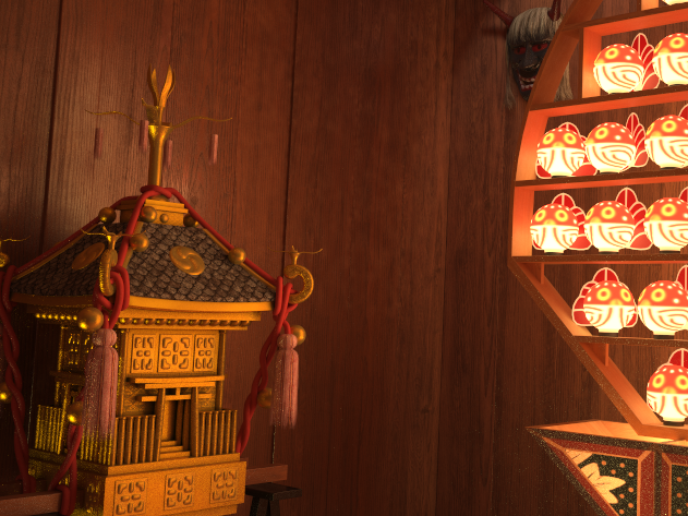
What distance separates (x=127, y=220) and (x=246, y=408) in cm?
56

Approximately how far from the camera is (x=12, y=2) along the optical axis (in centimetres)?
259

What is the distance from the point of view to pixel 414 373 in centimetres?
364

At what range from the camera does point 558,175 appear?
270 cm

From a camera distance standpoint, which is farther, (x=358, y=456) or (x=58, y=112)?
(x=358, y=456)

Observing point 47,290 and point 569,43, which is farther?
point 569,43

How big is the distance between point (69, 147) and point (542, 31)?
1.69m

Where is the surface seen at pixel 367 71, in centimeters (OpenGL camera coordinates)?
(9, 67, -348)

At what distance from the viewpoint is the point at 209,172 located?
3.01 metres

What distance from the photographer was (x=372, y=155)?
3491 mm

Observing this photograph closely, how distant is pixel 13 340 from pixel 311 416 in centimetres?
112

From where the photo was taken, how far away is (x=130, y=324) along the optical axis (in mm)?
2264

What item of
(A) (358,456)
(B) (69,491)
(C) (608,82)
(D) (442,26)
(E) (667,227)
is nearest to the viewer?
(B) (69,491)

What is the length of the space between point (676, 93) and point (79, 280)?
154cm

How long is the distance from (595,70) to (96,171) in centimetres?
141

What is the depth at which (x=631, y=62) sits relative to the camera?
254cm

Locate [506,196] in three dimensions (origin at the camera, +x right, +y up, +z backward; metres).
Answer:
(0.61, 0.23, -3.57)

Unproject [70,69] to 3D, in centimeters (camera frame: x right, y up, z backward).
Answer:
(-73, 51, -269)

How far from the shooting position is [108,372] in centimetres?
211

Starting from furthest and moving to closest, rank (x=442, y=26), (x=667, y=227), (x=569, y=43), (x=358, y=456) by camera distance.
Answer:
(x=442, y=26)
(x=358, y=456)
(x=569, y=43)
(x=667, y=227)

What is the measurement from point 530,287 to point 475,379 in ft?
3.23

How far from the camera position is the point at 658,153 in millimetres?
2436
